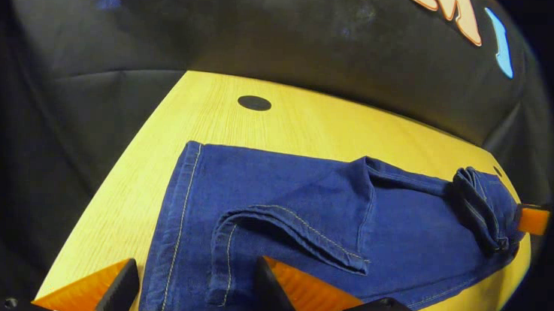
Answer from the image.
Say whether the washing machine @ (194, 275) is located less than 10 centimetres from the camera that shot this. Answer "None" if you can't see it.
None
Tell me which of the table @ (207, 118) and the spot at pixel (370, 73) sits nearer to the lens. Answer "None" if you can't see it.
The table @ (207, 118).
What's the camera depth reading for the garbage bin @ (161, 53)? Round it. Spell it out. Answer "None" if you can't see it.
None
